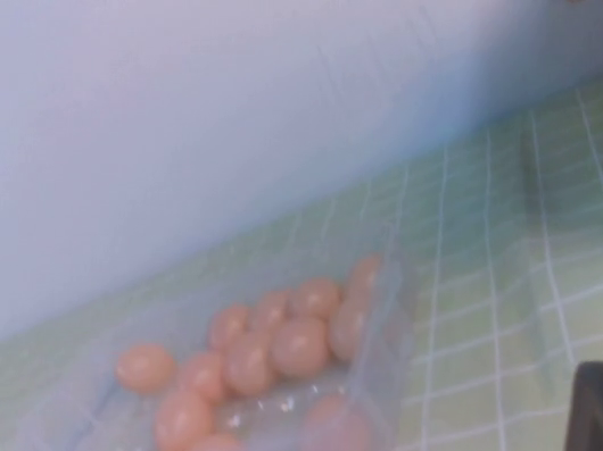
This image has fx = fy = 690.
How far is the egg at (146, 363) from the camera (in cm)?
62.0
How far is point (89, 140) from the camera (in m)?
0.84
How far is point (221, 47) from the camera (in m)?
0.76
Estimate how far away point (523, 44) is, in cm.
71.3
